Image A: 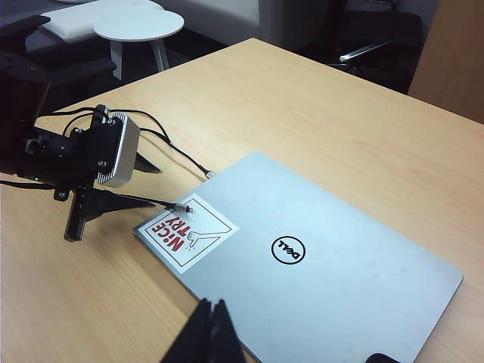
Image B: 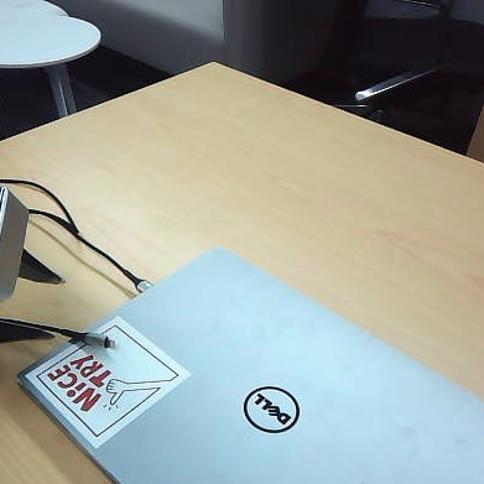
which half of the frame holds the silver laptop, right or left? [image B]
Right.
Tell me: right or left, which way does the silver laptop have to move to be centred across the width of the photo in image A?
Left.
